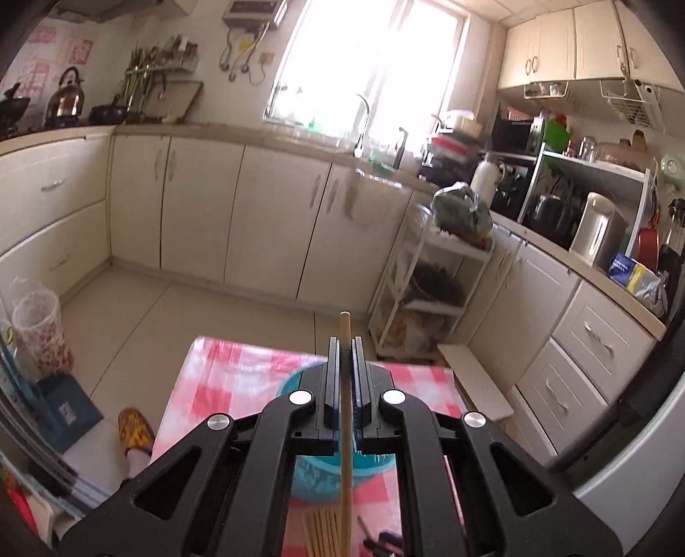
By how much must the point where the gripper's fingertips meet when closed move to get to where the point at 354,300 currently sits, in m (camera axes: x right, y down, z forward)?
(0.072, 0.078, 1.187)

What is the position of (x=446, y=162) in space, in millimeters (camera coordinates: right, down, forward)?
(611, -666, 1325)

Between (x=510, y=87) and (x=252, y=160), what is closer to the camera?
(x=252, y=160)

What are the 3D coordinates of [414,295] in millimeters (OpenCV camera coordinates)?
(300, 70, 1037)

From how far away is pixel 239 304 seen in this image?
122.9 cm

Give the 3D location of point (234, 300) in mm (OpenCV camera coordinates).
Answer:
(-526, 112, 1239)

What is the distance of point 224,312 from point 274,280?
0.922 ft

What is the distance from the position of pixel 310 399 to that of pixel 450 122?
64.72 inches

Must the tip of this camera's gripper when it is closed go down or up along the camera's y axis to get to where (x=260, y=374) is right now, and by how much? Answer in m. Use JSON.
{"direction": "down", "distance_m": 0.124}

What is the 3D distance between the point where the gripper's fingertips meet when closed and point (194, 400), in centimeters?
30.6

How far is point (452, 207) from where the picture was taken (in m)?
0.896

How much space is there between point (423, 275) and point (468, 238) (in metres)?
0.302

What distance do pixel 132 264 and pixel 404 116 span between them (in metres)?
1.837

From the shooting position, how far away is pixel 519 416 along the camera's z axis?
653 millimetres

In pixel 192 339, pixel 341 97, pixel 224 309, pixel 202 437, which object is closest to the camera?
pixel 202 437

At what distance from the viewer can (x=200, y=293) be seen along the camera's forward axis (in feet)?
3.934

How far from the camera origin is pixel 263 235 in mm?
1116

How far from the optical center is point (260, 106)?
128.3cm

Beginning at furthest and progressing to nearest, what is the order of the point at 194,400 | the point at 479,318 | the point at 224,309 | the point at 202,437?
1. the point at 224,309
2. the point at 479,318
3. the point at 194,400
4. the point at 202,437

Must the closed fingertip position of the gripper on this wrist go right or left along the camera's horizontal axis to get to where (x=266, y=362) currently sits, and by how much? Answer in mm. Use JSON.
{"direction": "left", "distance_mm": 128}

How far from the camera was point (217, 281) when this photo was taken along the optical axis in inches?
47.36

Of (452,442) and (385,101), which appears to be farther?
(385,101)

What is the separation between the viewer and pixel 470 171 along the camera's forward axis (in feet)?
4.199

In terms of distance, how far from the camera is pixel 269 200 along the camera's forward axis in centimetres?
104.7

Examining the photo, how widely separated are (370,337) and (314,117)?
1.313m

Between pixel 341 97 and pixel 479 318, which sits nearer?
pixel 479 318

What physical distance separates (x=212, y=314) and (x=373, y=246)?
802 mm
